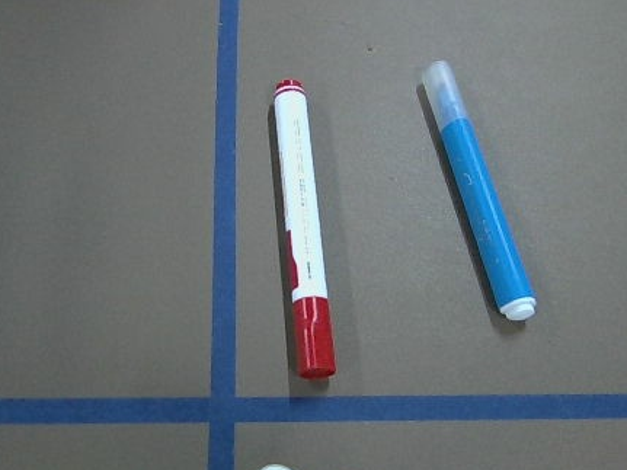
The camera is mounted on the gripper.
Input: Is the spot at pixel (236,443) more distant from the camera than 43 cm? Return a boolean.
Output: False
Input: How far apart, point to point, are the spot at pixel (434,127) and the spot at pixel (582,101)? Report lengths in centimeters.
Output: ~7.9 cm.
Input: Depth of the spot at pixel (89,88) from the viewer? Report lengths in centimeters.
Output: ~32.7 cm.
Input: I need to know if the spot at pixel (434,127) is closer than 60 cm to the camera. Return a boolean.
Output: True
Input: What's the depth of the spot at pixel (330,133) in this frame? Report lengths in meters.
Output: ~0.325 m.
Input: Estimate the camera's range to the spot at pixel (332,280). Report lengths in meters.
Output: ~0.291 m.
